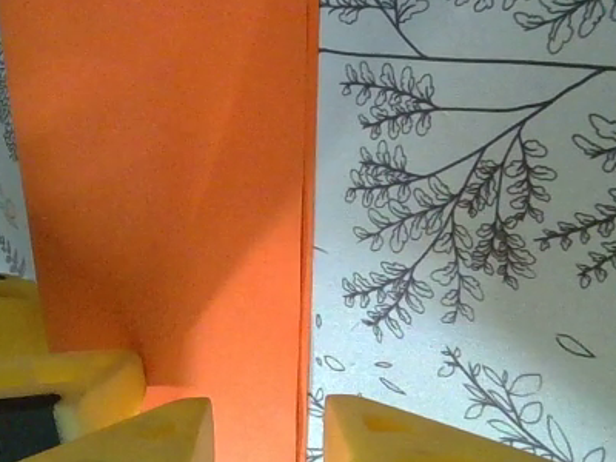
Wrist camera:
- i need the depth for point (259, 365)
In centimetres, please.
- Estimated at 14.5 cm.
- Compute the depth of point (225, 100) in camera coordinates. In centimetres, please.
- Point (225, 100) sits about 12.4 cm away.
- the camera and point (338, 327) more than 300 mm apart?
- no
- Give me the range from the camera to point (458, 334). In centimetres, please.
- Depth: 11.0 cm.
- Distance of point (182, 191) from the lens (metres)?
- 0.139 m, roughly.
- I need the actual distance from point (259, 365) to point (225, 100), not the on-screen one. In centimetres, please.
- My estimate is 6.3 cm.
